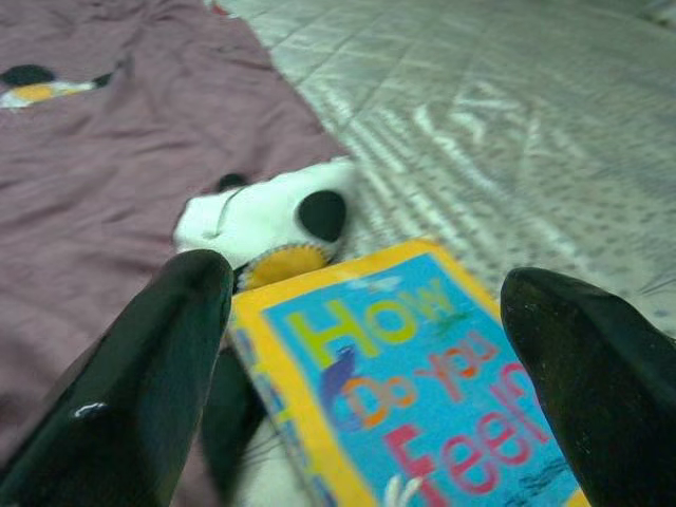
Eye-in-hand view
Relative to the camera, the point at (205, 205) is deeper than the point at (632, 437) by 0.210 m.
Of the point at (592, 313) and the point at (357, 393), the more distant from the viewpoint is the point at (357, 393).
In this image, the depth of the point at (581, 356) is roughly 0.071 m.
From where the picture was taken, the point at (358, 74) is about 0.580 m away.
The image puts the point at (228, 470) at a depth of 0.194 m.
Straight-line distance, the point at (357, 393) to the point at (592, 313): 0.168 m.
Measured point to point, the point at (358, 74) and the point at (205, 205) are 0.392 m apart.
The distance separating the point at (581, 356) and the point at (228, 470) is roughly 0.173 m.
